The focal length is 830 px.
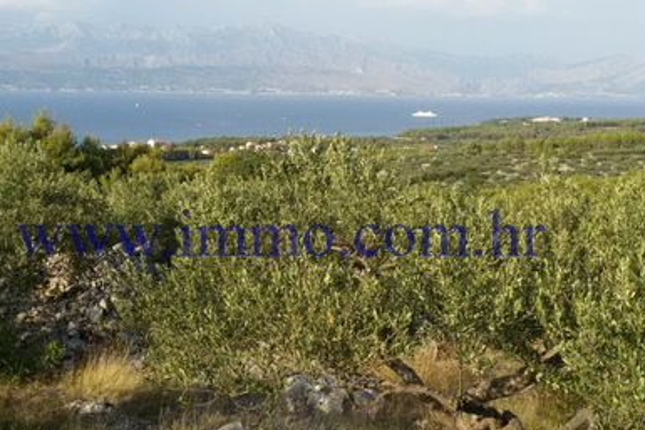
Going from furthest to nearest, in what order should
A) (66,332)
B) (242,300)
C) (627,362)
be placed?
(66,332) > (242,300) > (627,362)

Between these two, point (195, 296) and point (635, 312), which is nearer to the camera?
point (635, 312)

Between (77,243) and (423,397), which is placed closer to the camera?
(423,397)

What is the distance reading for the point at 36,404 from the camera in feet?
34.5

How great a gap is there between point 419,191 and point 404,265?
120 cm

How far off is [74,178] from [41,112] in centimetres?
1891

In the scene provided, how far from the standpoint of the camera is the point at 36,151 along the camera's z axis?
1636 cm

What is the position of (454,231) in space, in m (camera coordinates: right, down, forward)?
(1.09, 0.14, 6.86)

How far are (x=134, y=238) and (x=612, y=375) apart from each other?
41.7 feet

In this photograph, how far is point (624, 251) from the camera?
21.2 ft

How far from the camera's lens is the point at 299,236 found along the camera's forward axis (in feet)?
23.2

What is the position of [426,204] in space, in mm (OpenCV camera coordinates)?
(922, -88, 7415)

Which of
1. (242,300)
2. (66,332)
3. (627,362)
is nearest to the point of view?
(627,362)

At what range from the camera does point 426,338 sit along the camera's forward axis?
656cm

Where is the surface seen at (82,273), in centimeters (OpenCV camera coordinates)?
(-444, 109, 1510)

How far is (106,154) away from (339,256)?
98.7 feet

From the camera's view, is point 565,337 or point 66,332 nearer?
point 565,337

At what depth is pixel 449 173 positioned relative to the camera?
56389mm

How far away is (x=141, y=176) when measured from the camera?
20.6m

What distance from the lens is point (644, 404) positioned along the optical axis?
5.35 metres

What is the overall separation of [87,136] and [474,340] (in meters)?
32.3

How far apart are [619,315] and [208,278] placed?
11.6 feet

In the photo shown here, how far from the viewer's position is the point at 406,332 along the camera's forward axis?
6.27m
